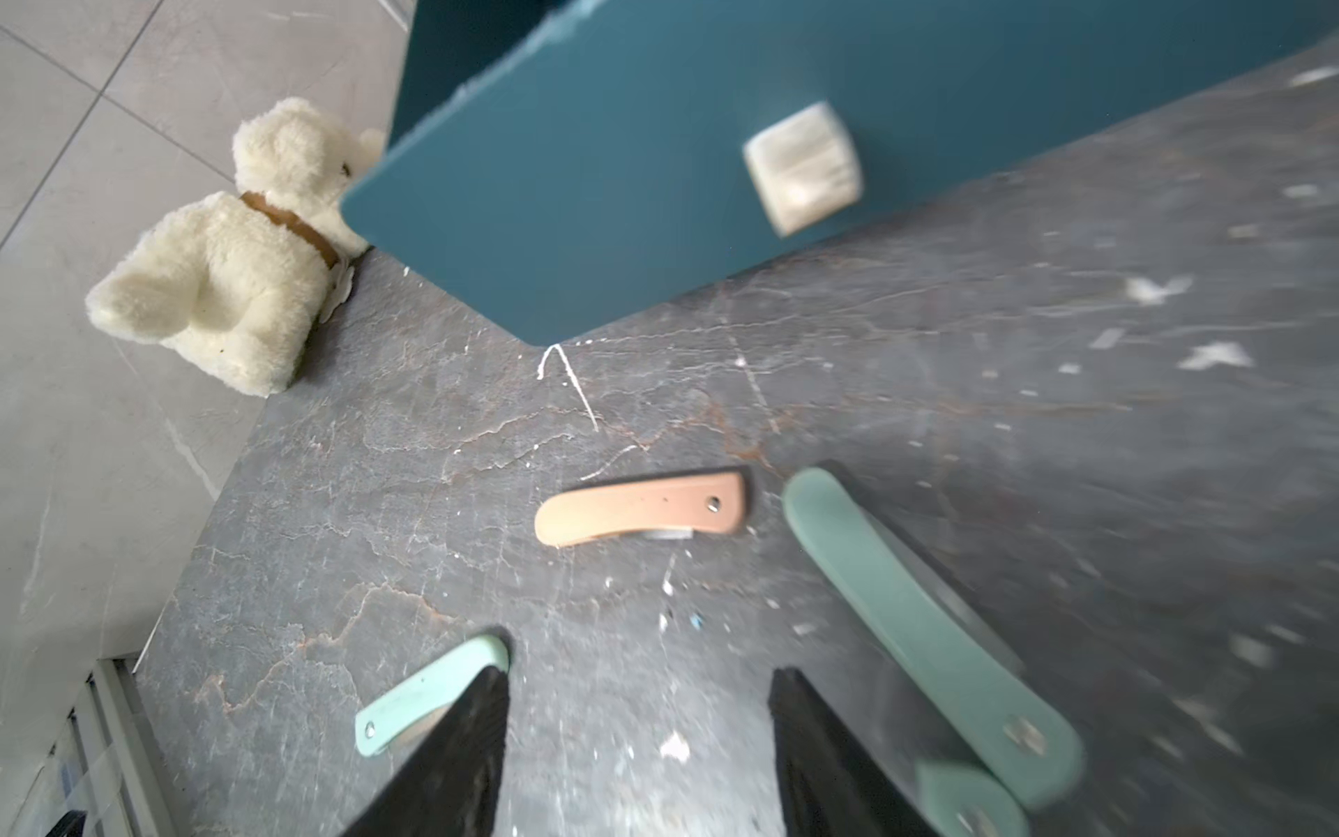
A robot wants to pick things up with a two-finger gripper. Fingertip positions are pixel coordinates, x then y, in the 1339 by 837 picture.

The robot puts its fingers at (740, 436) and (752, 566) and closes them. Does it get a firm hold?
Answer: No

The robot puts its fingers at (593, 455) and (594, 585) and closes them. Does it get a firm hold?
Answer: Yes

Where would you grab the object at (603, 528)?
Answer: [[635, 562], [636, 462]]

